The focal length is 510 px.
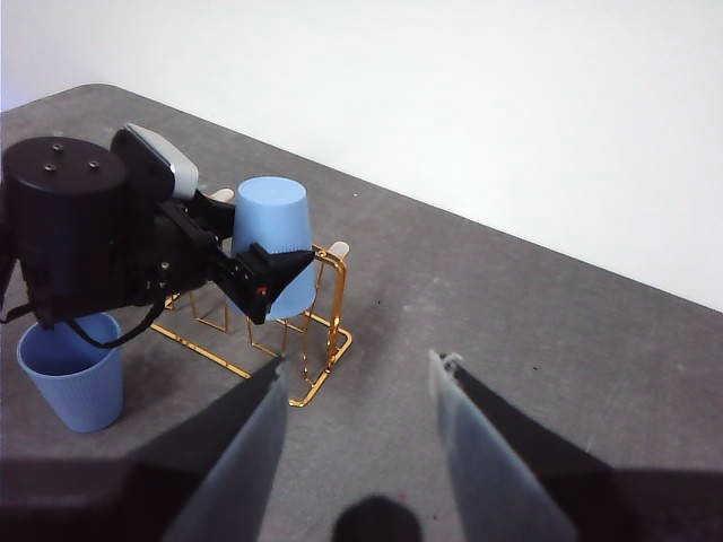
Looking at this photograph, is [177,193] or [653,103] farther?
[653,103]

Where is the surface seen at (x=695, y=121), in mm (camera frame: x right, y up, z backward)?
(431, 197, -678)

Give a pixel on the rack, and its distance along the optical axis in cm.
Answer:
(305, 339), 60.5 cm

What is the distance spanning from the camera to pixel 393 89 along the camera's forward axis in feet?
2.69

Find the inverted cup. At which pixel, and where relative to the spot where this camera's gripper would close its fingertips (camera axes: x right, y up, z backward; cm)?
(275,237), offset (-6.9, 4.9, -23.4)

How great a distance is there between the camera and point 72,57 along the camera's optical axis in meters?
1.03

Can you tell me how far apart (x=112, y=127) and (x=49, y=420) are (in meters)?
0.60

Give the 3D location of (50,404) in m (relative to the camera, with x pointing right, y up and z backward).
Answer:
(-0.295, -0.125, -0.471)

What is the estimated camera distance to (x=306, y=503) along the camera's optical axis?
48.7 centimetres

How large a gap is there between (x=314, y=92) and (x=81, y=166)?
0.64m

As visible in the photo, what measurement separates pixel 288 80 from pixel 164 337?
0.50 meters

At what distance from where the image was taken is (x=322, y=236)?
2.586ft

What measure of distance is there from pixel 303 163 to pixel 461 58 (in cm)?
33.9

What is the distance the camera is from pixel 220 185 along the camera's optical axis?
33.16 inches

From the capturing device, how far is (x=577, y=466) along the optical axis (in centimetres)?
8.0

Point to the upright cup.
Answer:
[73,373]

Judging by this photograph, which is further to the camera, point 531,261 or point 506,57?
point 531,261

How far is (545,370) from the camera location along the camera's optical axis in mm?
658

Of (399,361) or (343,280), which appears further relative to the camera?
(399,361)

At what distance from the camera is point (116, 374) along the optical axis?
19.02 inches
